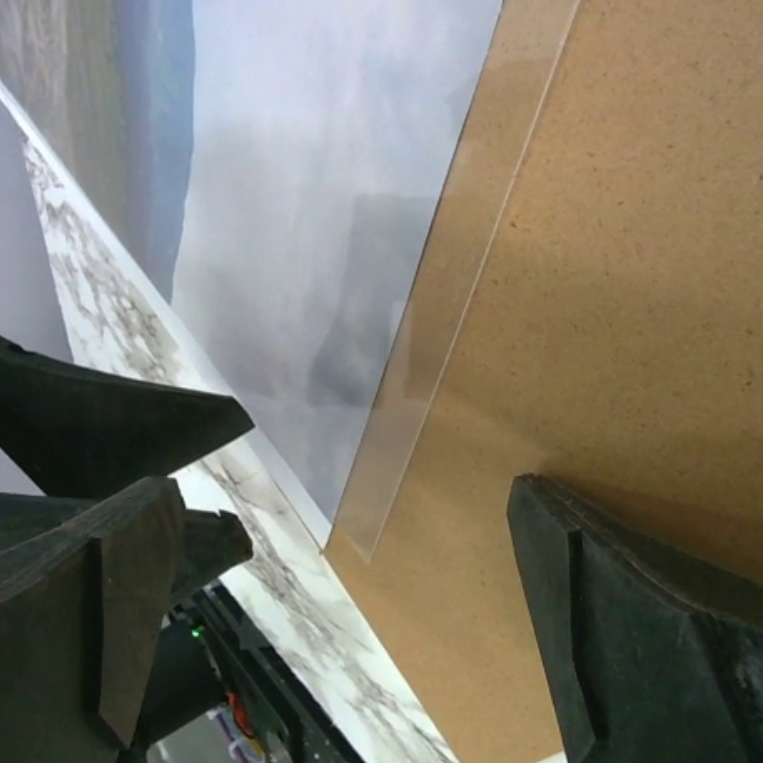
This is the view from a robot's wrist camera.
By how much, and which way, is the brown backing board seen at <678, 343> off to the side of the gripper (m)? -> 0.06 m to the right.
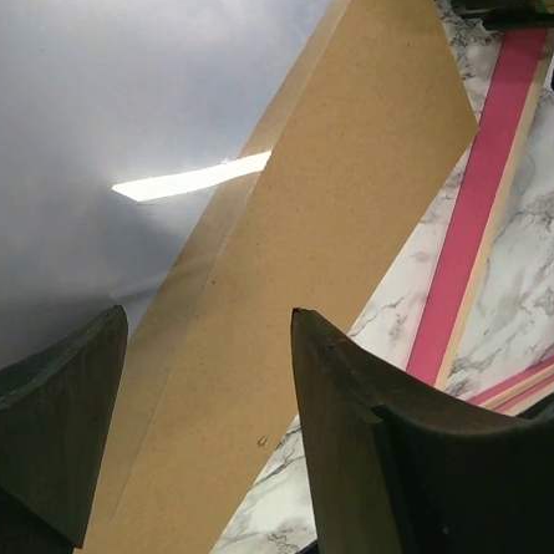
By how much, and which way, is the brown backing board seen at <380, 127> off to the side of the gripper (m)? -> 0.07 m to the right.
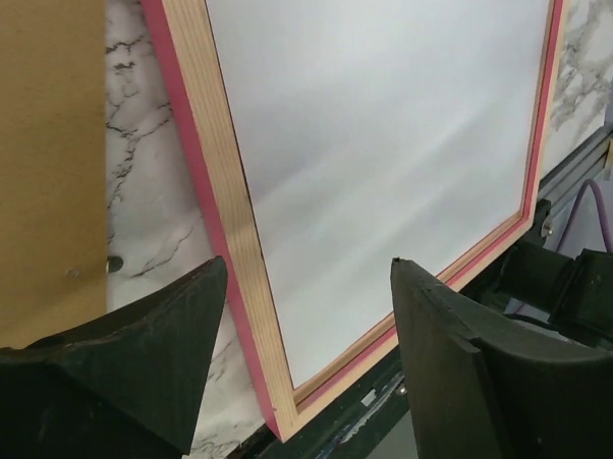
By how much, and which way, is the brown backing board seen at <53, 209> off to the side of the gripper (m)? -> 0.09 m to the left.
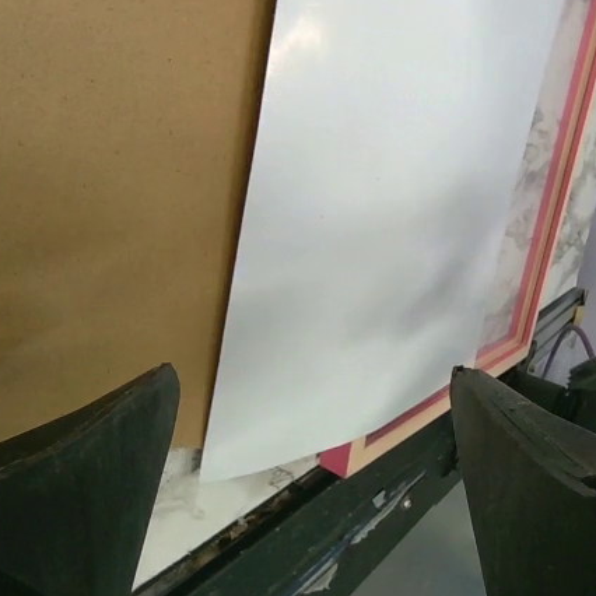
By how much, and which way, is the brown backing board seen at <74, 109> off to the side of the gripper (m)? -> 0.07 m to the left.
